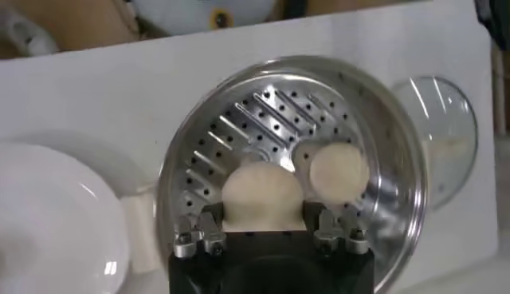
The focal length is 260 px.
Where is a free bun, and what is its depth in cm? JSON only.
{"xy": [339, 172], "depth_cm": 30.9}
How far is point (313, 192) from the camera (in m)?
0.345
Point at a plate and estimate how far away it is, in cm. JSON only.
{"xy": [47, 224], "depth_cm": 41.0}
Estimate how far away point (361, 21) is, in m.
0.494
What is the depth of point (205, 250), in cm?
14.9
